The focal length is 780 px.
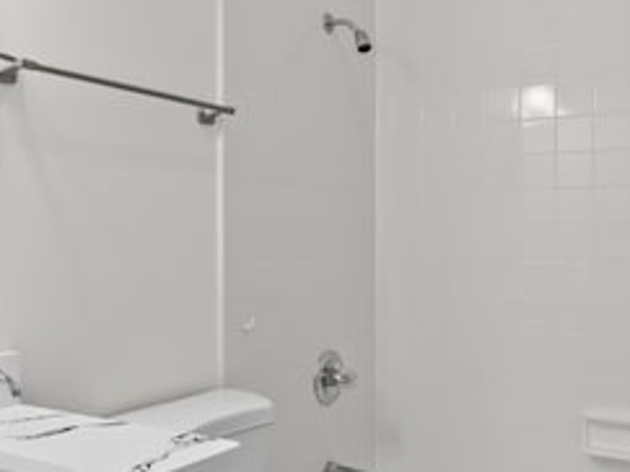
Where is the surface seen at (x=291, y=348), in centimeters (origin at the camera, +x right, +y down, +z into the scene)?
(-7, 32, 224)

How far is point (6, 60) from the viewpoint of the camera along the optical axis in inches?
55.0

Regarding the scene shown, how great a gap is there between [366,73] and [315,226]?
2.05 ft

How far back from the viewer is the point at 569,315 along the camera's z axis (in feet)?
7.84

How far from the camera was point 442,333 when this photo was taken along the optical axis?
2.59 m

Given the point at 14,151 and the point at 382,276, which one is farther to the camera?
the point at 382,276

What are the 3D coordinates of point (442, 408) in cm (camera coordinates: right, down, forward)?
(41, 56, 258)

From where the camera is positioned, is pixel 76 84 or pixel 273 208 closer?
pixel 76 84

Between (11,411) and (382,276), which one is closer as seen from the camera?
(11,411)

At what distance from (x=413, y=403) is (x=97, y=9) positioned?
1.65 meters

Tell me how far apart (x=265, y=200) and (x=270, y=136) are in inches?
7.3

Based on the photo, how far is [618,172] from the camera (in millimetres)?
2314

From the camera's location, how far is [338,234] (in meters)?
2.49

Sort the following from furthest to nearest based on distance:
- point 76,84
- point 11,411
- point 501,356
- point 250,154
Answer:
point 501,356
point 250,154
point 76,84
point 11,411

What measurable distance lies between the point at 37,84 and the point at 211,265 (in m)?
0.66

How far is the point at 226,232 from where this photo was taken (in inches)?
78.9

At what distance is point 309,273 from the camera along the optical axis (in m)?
2.35

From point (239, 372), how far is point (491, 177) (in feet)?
3.42

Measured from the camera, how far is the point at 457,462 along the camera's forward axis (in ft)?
8.36

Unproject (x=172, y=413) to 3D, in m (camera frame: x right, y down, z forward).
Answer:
(-0.31, 0.38, 1.67)

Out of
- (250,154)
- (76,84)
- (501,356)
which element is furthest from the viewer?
(501,356)

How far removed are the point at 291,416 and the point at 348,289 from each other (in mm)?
499

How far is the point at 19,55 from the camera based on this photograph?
4.83 ft
